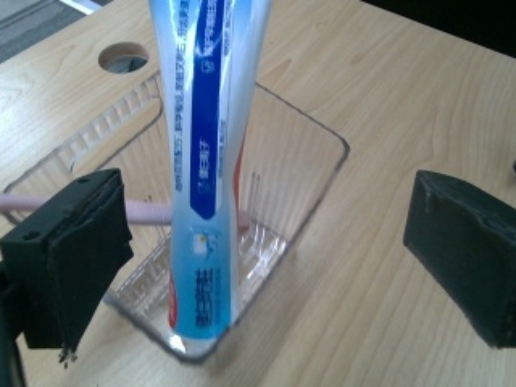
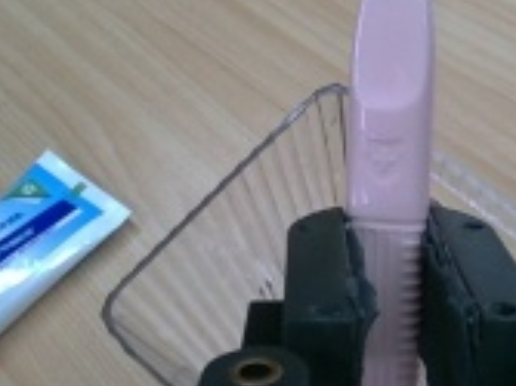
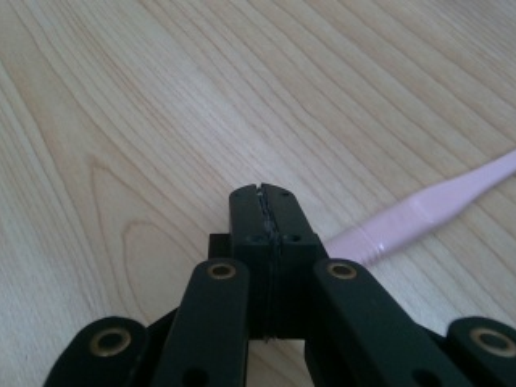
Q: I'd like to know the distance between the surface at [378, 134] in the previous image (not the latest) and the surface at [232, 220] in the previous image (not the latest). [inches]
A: About 4.2 inches, straight-line.
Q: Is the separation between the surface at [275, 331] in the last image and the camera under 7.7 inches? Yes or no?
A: Yes.
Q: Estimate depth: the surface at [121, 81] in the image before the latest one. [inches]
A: I'd estimate 14.1 inches.
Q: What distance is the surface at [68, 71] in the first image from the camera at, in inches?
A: Somewhere near 12.6 inches.
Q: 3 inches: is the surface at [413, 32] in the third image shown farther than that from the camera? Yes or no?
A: Yes.
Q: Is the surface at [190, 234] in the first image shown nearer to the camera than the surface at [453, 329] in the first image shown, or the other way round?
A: The surface at [190, 234] in the first image shown, I think.
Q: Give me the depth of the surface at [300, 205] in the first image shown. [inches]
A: About 8.2 inches from the camera.
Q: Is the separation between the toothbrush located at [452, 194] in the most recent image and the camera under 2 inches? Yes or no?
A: No.
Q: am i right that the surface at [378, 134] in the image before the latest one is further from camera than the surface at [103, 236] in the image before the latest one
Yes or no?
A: No.
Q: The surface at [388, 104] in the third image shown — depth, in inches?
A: The camera is 5.3 inches from the surface at [388, 104] in the third image shown.
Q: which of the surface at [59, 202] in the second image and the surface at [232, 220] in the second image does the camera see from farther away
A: Looks like the surface at [59, 202] in the second image.
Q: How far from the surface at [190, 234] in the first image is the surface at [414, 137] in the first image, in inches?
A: Roughly 9.2 inches.
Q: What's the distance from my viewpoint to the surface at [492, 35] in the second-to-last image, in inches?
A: Maybe 13.0 inches.
